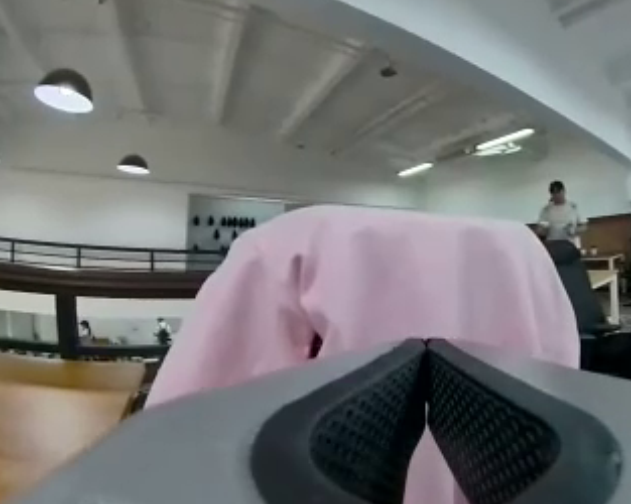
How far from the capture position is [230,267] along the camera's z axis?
9.31 inches

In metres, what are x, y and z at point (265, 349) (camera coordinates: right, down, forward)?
(-0.035, 0.066, 0.214)

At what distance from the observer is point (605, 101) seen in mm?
2313

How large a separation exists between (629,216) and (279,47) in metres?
6.339

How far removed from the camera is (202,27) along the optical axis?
3.447 meters

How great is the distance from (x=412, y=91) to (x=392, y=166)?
234.5 centimetres

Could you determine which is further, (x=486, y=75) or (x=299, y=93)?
(x=299, y=93)

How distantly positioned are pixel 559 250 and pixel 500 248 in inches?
75.52

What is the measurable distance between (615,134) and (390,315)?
453.9 centimetres

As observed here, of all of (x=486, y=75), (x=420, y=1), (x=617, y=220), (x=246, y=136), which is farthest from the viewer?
(x=246, y=136)

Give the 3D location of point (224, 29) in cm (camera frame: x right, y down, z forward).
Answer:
(-139.1, -280.4, 348.4)

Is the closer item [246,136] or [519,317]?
[519,317]

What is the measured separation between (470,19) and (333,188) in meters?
5.832

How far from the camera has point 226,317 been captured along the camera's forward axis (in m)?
0.223

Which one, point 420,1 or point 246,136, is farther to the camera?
point 246,136

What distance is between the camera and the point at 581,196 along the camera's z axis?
408.2 cm

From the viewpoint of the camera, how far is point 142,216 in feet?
21.716

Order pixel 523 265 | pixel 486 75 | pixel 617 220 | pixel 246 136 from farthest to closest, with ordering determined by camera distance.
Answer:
pixel 246 136
pixel 617 220
pixel 486 75
pixel 523 265

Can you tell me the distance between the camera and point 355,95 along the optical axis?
4.830 meters

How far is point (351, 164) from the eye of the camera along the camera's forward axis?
693.4cm

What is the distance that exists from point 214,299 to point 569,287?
6.660 ft

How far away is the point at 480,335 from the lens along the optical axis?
0.690 ft

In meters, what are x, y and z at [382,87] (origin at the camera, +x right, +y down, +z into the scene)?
(0.970, -2.690, 4.444)
